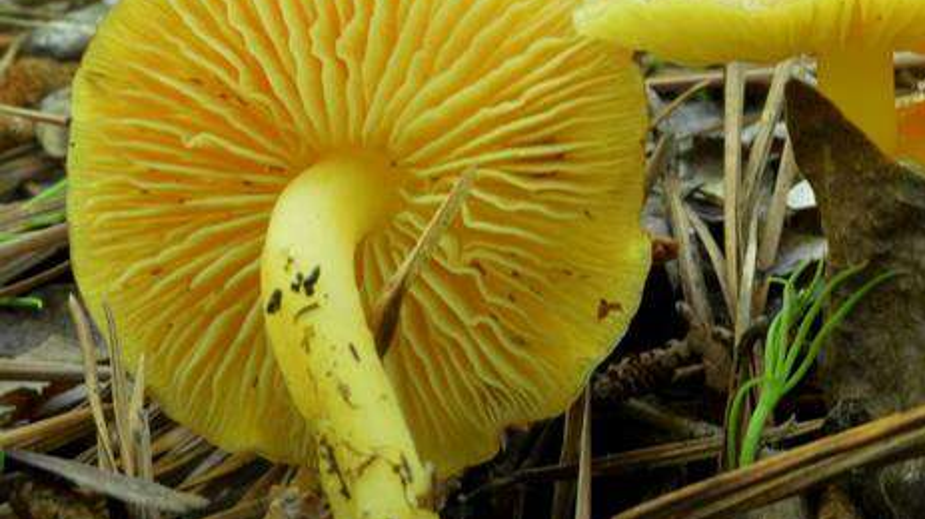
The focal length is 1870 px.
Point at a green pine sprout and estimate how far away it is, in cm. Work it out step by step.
Position in the image: (790, 350)
Endpoints: (730, 466), (860, 264)
Span in the image = √((860 - 730)² + (466 - 264)²) = 240 px
True span ≈ 2.1 cm
Depth = focal length × true span / span in the image = 1870 × 2.1 / 240 = 16.4 cm
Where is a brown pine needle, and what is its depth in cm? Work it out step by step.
Position in the image: (414, 262)
Endpoints: (378, 352), (470, 168)
Span in the image = √((470 - 378)² + (352 - 168)²) = 206 px
True span ≈ 1.8 cm
Depth = focal length × true span / span in the image = 1870 × 1.8 / 206 = 16.3 cm
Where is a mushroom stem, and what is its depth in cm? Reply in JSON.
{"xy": [354, 394], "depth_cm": 15.6}
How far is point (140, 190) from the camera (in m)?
0.173
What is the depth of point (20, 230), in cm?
19.9
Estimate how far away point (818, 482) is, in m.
0.151
